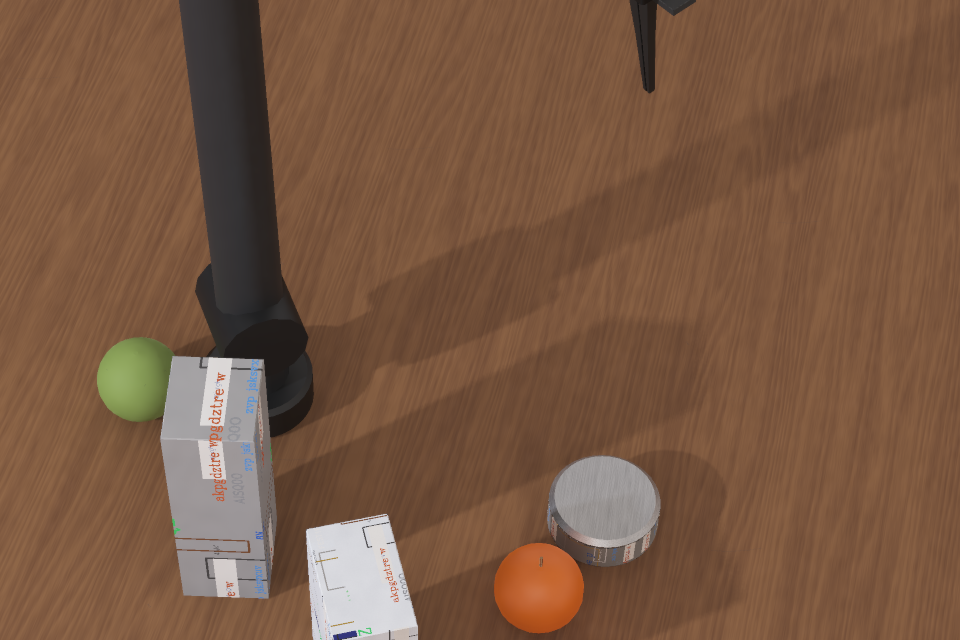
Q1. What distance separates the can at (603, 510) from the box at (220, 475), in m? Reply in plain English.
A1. My estimate is 0.31 metres.

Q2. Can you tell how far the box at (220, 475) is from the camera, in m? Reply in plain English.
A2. Roughly 1.50 metres from the viewpoint.

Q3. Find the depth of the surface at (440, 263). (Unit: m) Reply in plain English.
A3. I'd estimate 1.84 metres.

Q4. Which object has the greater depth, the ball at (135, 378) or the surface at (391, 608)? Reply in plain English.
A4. The more distant is the ball at (135, 378).

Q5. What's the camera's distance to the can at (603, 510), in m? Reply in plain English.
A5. Roughly 1.64 metres from the viewpoint.

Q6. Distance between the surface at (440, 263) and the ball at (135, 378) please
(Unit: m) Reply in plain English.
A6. My estimate is 0.30 metres.

